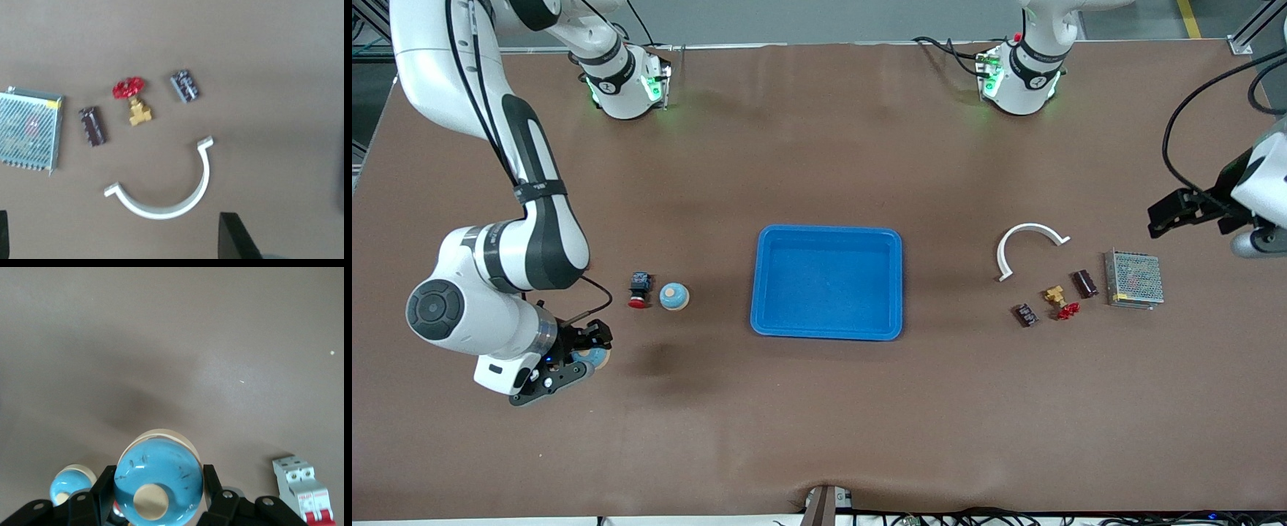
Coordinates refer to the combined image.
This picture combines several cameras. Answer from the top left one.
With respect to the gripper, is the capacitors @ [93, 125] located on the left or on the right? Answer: left
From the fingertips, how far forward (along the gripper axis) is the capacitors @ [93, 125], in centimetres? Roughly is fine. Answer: 42
